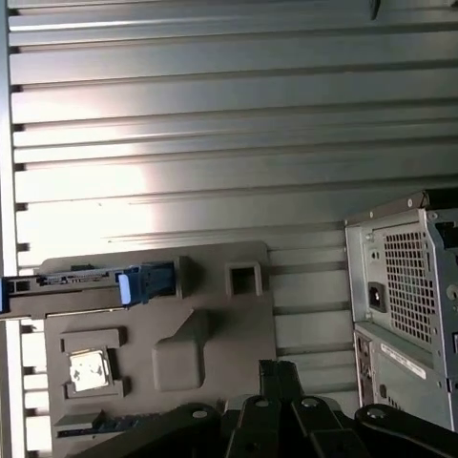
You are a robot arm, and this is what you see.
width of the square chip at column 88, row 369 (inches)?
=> around 1.4 inches
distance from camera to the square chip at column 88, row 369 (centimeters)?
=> around 34.3 centimeters
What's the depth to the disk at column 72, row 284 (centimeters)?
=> around 21.4 centimeters
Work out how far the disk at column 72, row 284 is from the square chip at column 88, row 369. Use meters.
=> around 0.167 meters
